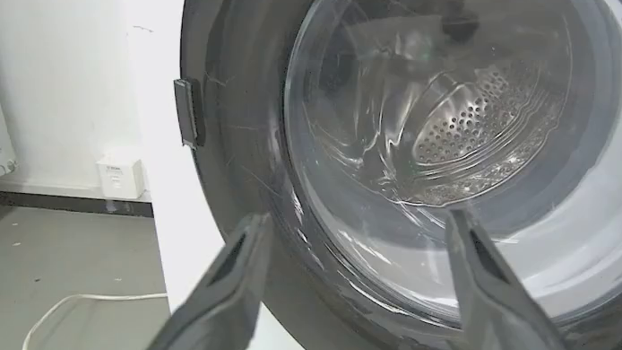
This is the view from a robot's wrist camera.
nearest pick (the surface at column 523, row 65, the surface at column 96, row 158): The surface at column 523, row 65.
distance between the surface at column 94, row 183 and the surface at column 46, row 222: 15.9 centimetres.
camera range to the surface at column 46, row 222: 118.0 centimetres.
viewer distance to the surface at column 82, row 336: 80.5 centimetres.
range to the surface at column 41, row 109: 109.7 centimetres.
